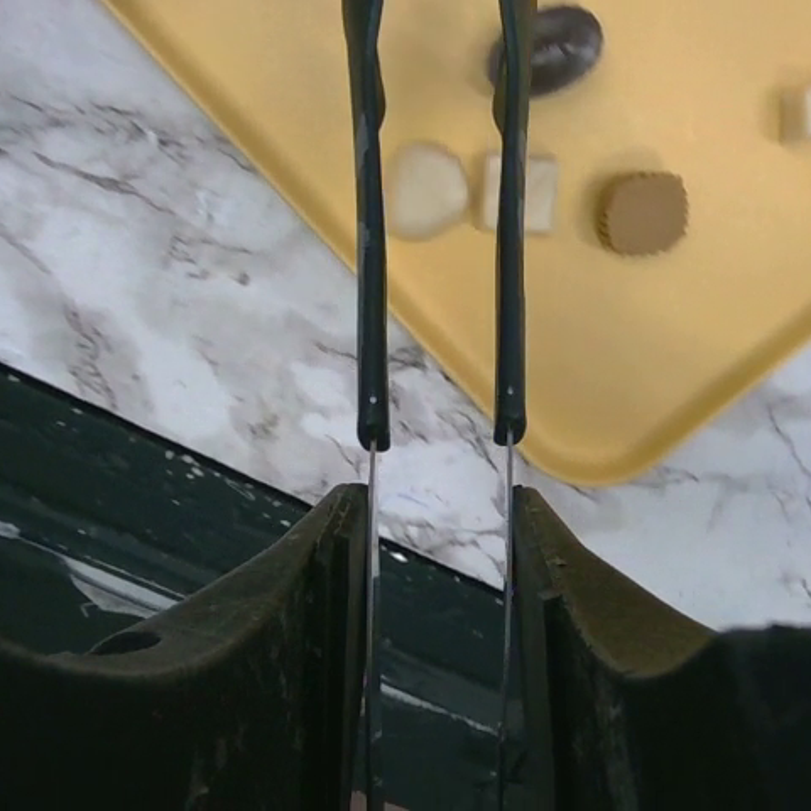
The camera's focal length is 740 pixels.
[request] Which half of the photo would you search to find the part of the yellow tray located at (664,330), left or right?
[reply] Right.
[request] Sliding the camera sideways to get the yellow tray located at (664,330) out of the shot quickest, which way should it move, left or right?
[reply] Left.
